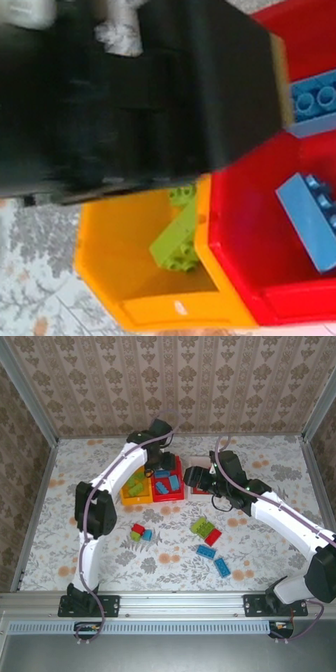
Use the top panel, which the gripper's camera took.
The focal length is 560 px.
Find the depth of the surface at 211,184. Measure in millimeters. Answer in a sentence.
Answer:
Seen from the camera, the surface at 211,184 lies at a depth of 317 millimeters.
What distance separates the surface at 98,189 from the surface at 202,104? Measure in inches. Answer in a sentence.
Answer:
In the real scene, the surface at 98,189 and the surface at 202,104 are separated by 1.7 inches, point to point.
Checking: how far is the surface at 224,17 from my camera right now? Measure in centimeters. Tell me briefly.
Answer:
The depth of the surface at 224,17 is 18.9 centimeters.
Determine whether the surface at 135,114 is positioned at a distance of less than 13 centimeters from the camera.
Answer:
No.
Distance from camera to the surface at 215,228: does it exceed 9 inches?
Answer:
Yes.
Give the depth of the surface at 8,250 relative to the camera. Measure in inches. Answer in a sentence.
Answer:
The surface at 8,250 has a depth from the camera of 24.4 inches.
